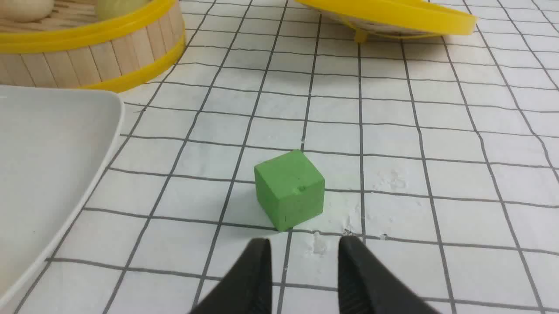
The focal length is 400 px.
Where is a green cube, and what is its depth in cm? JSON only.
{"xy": [290, 188], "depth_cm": 24.2}
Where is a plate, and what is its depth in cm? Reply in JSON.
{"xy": [44, 153], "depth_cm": 30.6}
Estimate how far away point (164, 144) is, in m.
0.33
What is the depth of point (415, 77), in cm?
39.9
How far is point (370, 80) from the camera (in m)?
0.40
